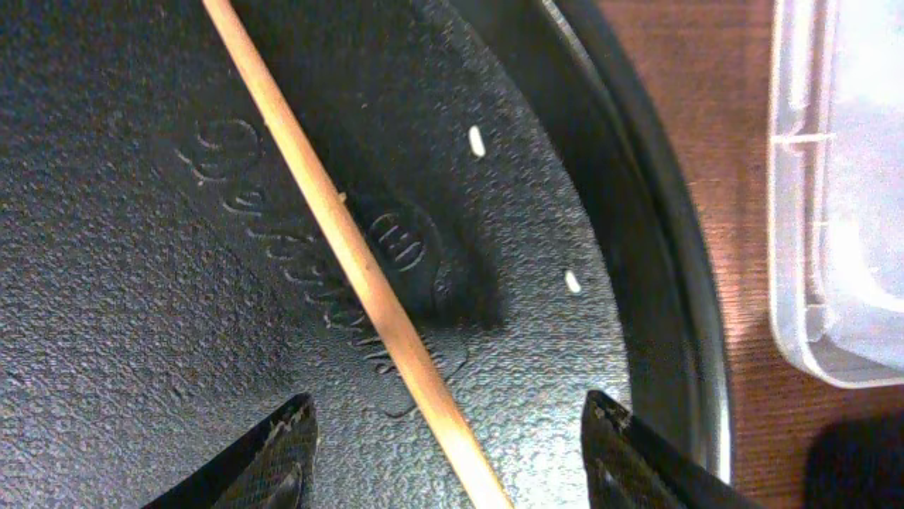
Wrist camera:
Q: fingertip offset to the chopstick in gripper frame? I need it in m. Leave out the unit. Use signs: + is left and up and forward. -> +0.005, +0.003, +0.007
